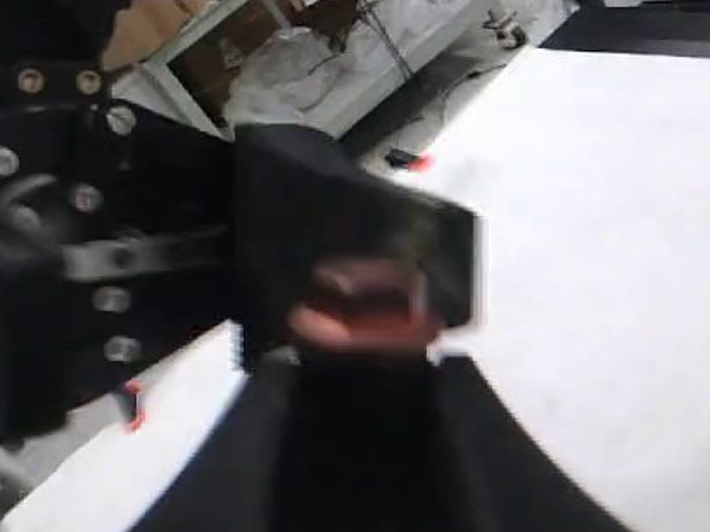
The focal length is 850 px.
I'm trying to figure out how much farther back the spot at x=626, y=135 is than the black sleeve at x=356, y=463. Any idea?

19.4 inches.

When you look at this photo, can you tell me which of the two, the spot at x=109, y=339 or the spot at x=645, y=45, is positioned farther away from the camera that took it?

The spot at x=645, y=45.

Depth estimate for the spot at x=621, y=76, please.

26.2 inches.

